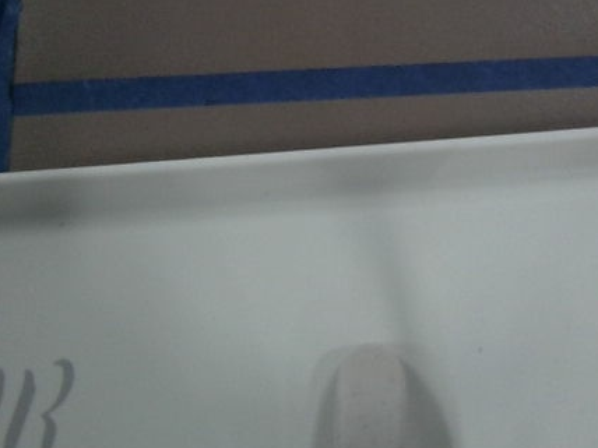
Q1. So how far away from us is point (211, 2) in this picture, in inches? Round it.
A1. ~8 inches

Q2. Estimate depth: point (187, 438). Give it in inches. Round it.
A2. ~7 inches

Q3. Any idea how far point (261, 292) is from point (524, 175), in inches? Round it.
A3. ~3 inches

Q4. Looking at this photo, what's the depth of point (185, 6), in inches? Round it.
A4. ~8 inches

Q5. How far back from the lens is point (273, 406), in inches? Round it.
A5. ~7 inches

